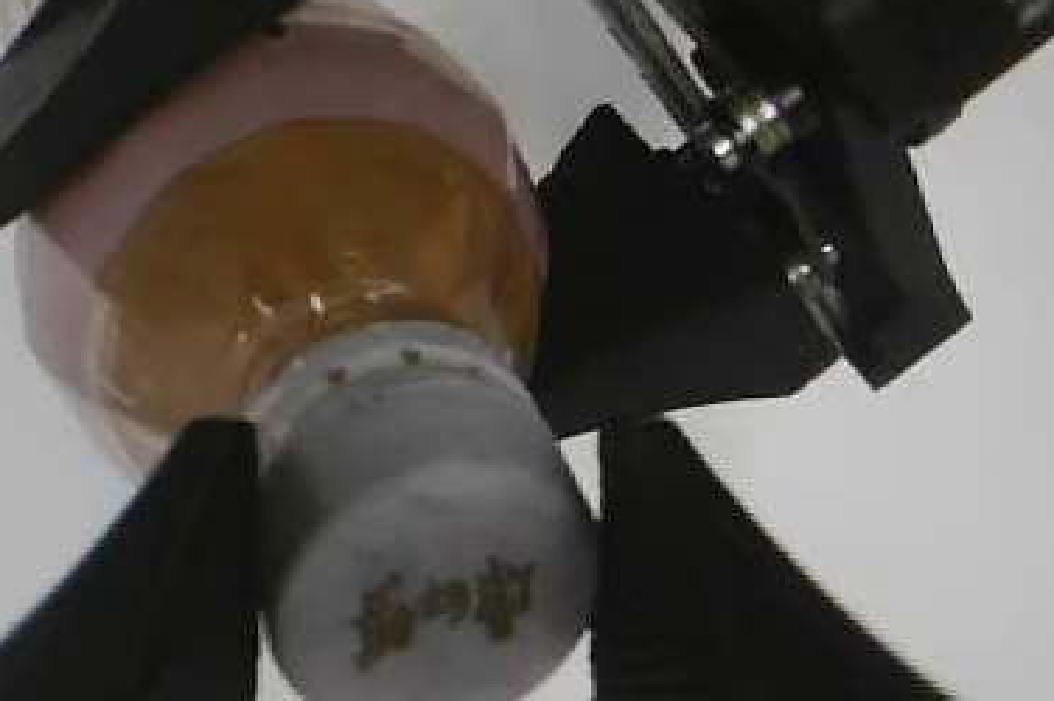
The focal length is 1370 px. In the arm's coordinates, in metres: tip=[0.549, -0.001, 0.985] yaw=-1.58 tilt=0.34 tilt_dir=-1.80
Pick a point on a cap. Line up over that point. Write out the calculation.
Cap: pixel (427, 576)
Where the gripper would land: (433, 534)
Offset right in the image ≈ -0.004 m
Offset up in the image ≈ 0.004 m
Image right, in the arm's axes = (cos(yaw), sin(yaw)) = (cos(-1.58), sin(-1.58)) = (-0.009, -1.000)
Image up, in the arm's axes = (-sin(yaw), cos(yaw)) = (1.000, -0.009)
Move = offset right × image right + offset up × image up = -0.004 × (-0.009, -1.000) + 0.004 × (1.000, -0.009) = (0.004, 0.004) m
Target = tip + move = (0.549, -0.001) + (0.004, 0.004) = (0.553, 0.003) m
Distance to move = √(0.004² + 0.004²) = 0.006 m
Lined up already (within 0.02 m)? 0.006 < 0.02, so yes
